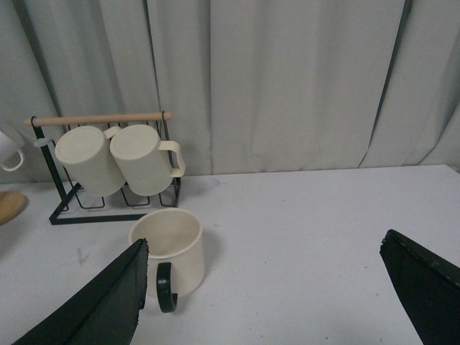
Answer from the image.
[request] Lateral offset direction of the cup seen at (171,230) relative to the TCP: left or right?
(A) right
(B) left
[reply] B
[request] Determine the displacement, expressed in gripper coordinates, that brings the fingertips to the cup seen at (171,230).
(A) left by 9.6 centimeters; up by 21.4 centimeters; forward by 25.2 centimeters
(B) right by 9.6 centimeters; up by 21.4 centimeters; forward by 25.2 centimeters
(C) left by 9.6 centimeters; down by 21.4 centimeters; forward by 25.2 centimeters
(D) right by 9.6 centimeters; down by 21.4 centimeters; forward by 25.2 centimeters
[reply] C
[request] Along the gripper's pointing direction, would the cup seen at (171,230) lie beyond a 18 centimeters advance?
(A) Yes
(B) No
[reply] A
